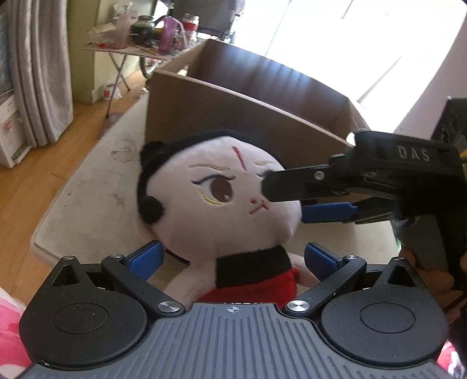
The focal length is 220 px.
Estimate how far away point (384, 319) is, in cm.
4.6
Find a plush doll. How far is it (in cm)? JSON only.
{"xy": [201, 201], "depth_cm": 14.9}
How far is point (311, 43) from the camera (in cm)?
172.6
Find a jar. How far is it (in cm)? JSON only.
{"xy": [190, 21], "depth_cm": 72.8}
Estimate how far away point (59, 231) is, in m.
0.172
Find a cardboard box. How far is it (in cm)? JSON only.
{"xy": [300, 120], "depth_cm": 24.1}
